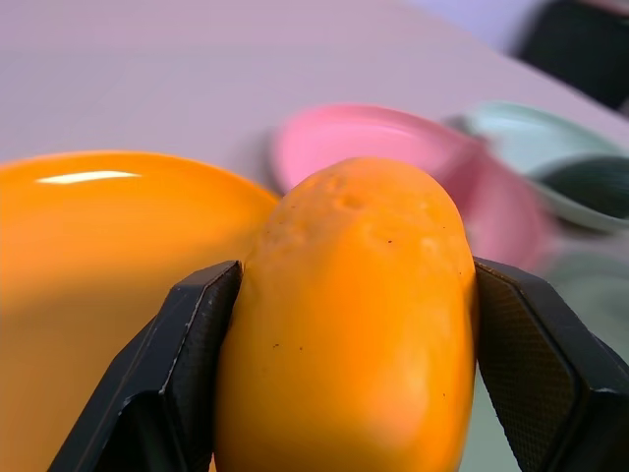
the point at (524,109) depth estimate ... 446 millimeters.
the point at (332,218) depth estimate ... 83 millimeters.
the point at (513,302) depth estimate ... 74 millimeters.
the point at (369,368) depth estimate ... 63 millimeters.
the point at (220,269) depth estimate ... 87 millimeters.
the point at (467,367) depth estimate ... 75 millimeters.
